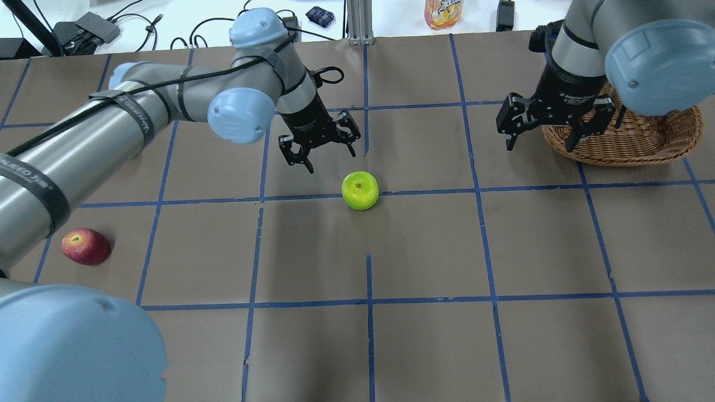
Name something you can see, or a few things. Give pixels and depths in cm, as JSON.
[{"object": "aluminium frame post", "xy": [360, 20], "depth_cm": 99.5}, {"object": "black power adapter", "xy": [505, 9], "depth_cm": 117.4}]
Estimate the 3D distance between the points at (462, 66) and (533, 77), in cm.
18.0
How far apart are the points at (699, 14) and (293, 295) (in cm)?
72.1
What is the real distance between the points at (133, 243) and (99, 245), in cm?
6.4
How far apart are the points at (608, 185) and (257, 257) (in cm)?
78.5
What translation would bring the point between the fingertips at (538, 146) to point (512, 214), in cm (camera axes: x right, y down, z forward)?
4.4, 11.8, 21.8
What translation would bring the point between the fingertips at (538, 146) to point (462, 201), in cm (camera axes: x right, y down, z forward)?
-5.8, 9.0, 23.8
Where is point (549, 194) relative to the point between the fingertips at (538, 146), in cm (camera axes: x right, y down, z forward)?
13.2, 7.4, 23.4
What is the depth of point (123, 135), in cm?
43.5
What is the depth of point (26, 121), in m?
1.03
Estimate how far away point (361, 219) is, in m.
0.86
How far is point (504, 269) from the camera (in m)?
0.80
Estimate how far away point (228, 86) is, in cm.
49.4
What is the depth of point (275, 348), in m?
0.76
